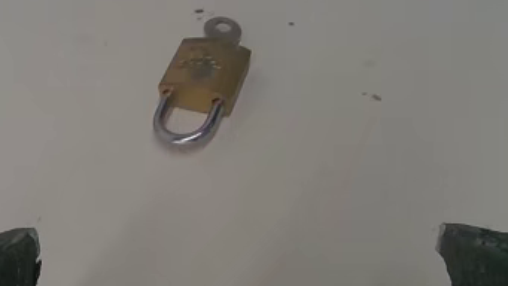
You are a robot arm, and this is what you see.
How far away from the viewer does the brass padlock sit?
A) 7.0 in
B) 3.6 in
A
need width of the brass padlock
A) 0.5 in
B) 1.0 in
B
